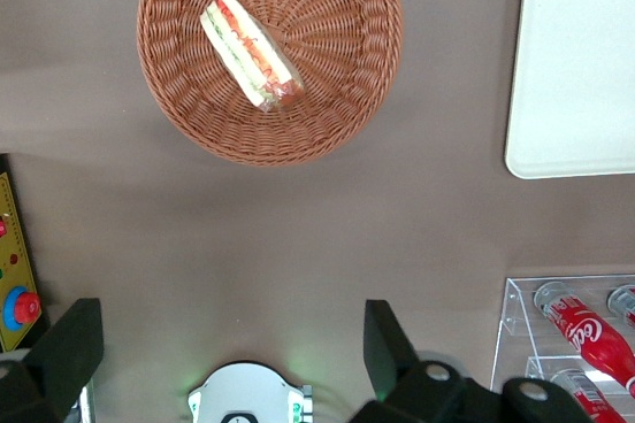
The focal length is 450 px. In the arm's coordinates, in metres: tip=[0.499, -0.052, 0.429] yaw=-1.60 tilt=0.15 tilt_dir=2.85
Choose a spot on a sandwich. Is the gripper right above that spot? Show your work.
Sandwich: at (250, 52)
Going straight down, the gripper lands at: (270, 103)
Error right in the picture ≈ -0.017 m
Error up in the picture ≈ 0.071 m
Picture right, in the arm's axes = (cos(yaw), sin(yaw)) = (cos(-1.60), sin(-1.60)) = (-0.029, -1.000)
Picture up, in the arm's axes = (-sin(yaw), cos(yaw)) = (1.000, -0.029)
Move = error right × picture right + error up × picture up = -0.017 × (-0.029, -1.000) + 0.071 × (1.000, -0.029) = (0.071, 0.015) m
Goal = tip + move = (0.499, -0.052) + (0.071, 0.015) = (0.570, -0.037) m
Distance to move = √(0.071² + 0.015²) = 0.073 m
Lined up (within 0.02 m)? 0.073 ≥ 0.02, so no
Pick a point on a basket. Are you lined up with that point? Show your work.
Basket: at (343, 107)
Going straight down, the gripper lands at: (270, 103)
Error right in the picture ≈ 0.088 m
Error up in the picture ≈ 0.001 m
Picture right, in the arm's axes = (cos(yaw), sin(yaw)) = (cos(-1.60), sin(-1.60)) = (-0.029, -1.000)
Picture up, in the arm's axes = (-sin(yaw), cos(yaw)) = (1.000, -0.029)
Move = error right × picture right + error up × picture up = 0.088 × (-0.029, -1.000) + 0.001 × (1.000, -0.029) = (-0.002, -0.088) m
Goal = tip + move = (0.499, -0.052) + (-0.002, -0.088) = (0.497, -0.140) m
Distance to move = √((-0.002)² + (-0.088)²) = 0.088 m
Lined up (within 0.02 m)? 0.088 ≥ 0.02, so no
